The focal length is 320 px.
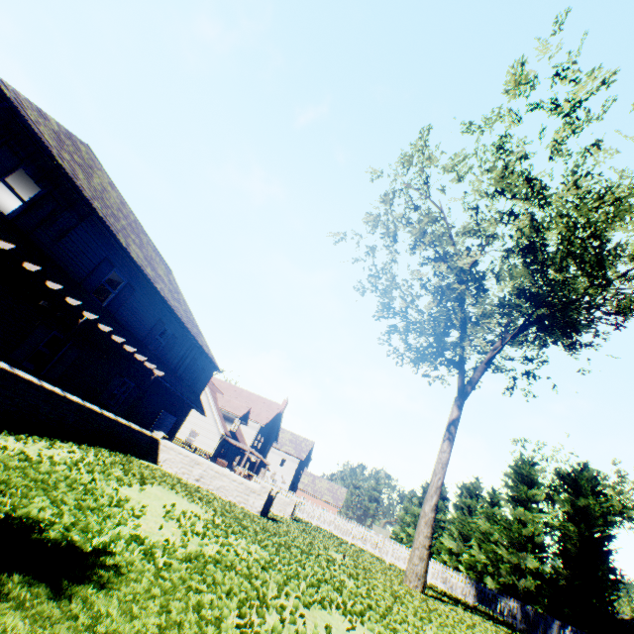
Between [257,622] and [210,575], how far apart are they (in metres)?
0.98

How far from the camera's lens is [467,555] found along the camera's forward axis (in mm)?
31891

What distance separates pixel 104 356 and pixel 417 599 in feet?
52.2

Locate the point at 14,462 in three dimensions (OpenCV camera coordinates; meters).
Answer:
(-5.19, 2.49, 5.44)

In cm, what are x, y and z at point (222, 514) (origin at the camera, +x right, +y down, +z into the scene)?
(-246, 514, 825)

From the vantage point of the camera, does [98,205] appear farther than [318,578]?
Yes

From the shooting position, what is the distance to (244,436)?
40.1 m

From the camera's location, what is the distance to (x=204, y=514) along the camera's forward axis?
7.63 meters

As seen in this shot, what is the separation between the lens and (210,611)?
3.84 meters

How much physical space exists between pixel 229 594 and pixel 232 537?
2.86m

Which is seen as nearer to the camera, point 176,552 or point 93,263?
point 176,552

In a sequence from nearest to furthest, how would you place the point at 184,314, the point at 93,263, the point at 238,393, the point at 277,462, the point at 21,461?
the point at 21,461 → the point at 93,263 → the point at 184,314 → the point at 238,393 → the point at 277,462

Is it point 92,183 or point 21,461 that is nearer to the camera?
point 21,461

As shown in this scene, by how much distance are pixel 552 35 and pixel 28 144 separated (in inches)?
792

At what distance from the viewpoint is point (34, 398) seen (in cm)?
773

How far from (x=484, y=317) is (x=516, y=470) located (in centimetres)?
2550

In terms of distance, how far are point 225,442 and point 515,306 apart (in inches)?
1105

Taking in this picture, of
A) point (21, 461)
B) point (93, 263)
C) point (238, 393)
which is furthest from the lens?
point (238, 393)

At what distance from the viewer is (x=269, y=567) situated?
6023mm

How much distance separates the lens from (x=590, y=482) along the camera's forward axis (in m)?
24.1

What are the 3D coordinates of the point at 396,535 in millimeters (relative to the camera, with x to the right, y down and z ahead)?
(16697, 45737, 66375)

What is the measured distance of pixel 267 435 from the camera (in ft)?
146

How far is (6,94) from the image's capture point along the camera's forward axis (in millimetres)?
9023
